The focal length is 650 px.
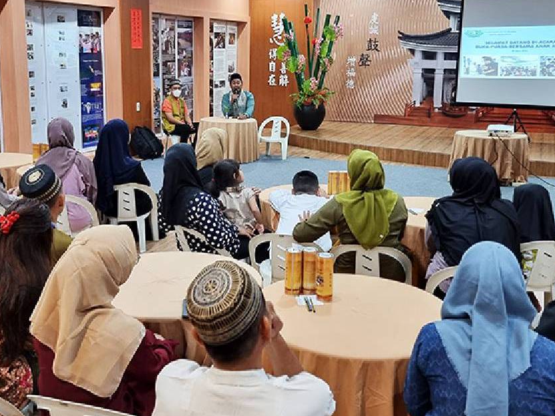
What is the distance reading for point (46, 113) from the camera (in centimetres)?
877

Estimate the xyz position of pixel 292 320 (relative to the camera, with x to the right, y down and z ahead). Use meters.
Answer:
(0.06, 0.42, 2.40)

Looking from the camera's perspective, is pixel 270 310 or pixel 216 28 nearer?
pixel 270 310

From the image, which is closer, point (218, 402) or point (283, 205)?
point (218, 402)

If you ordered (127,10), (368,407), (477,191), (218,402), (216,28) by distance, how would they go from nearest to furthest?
1. (218,402)
2. (368,407)
3. (477,191)
4. (127,10)
5. (216,28)

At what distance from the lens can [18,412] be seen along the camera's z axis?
1.99 metres

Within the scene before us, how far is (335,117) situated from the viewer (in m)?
13.7

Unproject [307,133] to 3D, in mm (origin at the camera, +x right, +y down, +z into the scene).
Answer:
(538, -1350, 11684)

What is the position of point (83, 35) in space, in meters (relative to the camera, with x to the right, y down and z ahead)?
(-2.80, -2.49, 9.19)

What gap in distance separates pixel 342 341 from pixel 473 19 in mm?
9769

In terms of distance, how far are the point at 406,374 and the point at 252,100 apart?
8292mm

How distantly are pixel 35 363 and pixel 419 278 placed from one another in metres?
2.43

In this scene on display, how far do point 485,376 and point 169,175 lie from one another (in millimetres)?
2611

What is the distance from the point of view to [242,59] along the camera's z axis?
13.5 meters

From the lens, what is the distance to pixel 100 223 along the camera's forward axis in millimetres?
5315

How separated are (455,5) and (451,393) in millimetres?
11799

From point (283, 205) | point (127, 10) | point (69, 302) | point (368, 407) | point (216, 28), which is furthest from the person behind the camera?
point (216, 28)

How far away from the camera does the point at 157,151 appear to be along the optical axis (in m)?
9.90

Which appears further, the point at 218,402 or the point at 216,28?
the point at 216,28

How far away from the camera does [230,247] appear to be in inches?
157

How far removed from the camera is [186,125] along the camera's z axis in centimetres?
944

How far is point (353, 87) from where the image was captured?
1335cm

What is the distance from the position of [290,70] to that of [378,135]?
1.95 m
